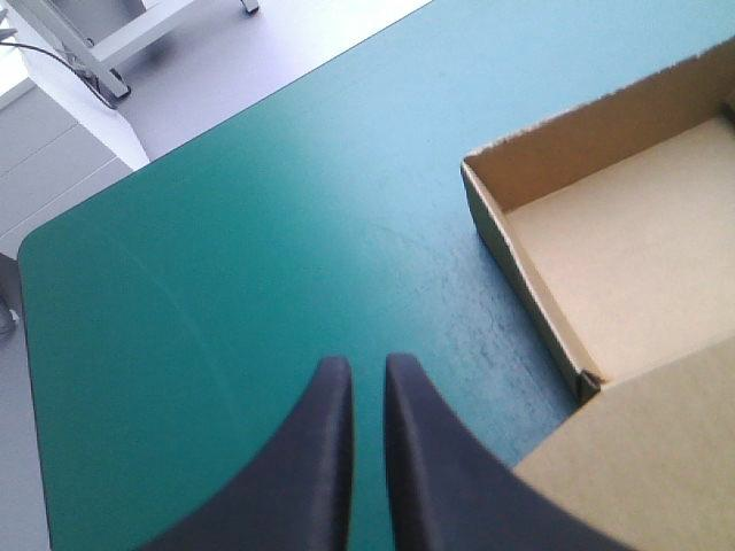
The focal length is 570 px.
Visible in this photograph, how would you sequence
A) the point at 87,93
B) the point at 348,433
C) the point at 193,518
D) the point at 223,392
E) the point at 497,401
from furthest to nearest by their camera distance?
1. the point at 87,93
2. the point at 223,392
3. the point at 497,401
4. the point at 348,433
5. the point at 193,518

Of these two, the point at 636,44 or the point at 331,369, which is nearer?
the point at 331,369

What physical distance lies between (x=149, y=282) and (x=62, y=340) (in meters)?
0.112

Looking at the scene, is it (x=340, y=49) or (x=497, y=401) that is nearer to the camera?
(x=497, y=401)

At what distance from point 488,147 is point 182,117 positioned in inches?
70.50

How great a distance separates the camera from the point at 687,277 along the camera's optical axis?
448mm

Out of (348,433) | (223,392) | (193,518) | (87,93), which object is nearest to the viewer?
(193,518)

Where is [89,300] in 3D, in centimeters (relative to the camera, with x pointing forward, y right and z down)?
(63.0, -30.1, 5.8)

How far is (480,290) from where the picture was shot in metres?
0.496

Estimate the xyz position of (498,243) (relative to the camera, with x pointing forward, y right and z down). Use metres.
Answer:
(0.456, 0.109, -0.003)

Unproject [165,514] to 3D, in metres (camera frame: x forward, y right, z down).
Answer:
(0.493, -0.169, 0.231)

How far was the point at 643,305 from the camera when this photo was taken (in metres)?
0.448

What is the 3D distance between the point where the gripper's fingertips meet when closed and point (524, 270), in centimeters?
32.4

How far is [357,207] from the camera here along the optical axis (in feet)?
1.889

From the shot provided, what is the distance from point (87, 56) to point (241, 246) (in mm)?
1823

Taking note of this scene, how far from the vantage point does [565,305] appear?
466mm

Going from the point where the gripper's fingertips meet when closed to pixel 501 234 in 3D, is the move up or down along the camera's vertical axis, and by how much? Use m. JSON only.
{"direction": "up", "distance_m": 0.041}

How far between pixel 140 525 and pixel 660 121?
1.837ft

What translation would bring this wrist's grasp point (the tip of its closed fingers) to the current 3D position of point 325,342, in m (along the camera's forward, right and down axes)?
(0.399, -0.036, 0.056)

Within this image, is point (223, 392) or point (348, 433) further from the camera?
point (223, 392)

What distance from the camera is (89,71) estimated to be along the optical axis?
2129 millimetres

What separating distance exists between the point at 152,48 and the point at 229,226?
76.05 inches

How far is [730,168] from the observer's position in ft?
1.556

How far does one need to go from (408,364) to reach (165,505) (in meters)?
0.472

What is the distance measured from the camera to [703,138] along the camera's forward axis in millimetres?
494

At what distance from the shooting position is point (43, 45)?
161.4 centimetres

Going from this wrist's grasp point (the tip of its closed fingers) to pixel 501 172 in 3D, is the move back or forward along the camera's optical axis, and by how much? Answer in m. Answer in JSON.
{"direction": "forward", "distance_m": 0.347}
